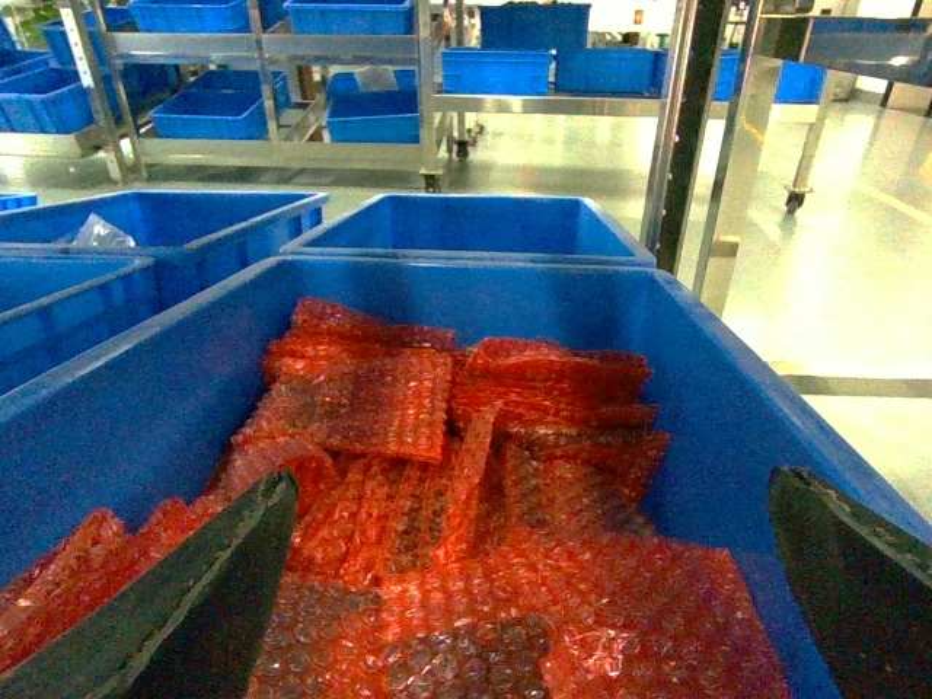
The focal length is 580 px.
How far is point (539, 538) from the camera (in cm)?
27.3
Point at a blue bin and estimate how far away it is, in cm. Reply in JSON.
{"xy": [418, 222], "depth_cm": 95.7}
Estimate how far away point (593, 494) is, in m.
0.37
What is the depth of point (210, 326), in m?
0.38
